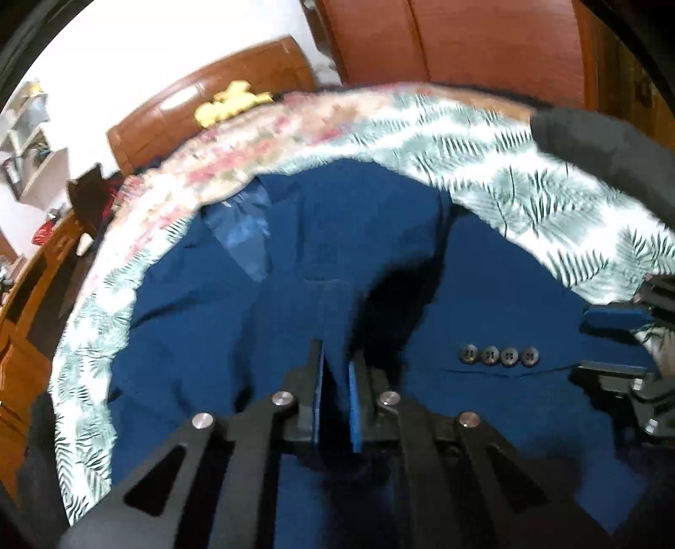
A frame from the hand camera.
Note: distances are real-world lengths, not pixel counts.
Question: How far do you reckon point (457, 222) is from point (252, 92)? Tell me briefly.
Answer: Approximately 171.4 centimeters.

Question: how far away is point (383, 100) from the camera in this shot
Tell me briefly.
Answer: Depth: 58.9 centimeters.

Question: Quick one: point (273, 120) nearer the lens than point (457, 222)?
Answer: no

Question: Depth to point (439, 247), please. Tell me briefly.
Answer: 20.8 centimeters.

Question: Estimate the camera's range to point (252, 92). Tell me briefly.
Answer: About 129.9 centimeters.

